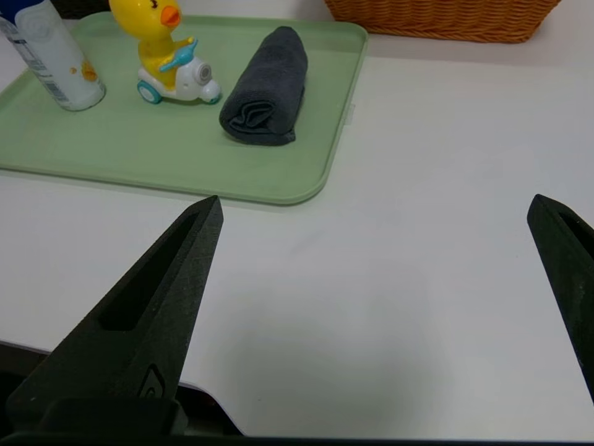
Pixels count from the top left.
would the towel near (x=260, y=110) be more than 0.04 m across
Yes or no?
Yes
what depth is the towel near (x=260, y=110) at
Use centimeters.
About 34.6 cm
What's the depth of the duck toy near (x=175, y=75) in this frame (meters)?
About 0.384 m
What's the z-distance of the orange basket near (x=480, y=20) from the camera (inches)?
About 16.6 in
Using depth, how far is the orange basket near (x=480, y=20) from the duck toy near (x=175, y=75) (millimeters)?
About 317 mm
